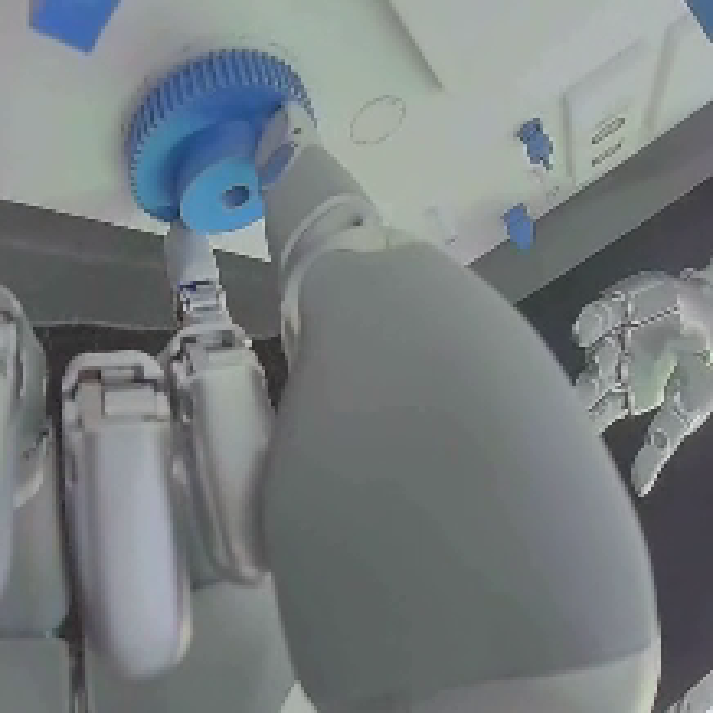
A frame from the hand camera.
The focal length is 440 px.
Input: whether the surface at column 53, row 243 is farther from the viewer than the gear
Return JSON.
Output: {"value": true}
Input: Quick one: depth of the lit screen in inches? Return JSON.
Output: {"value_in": null}
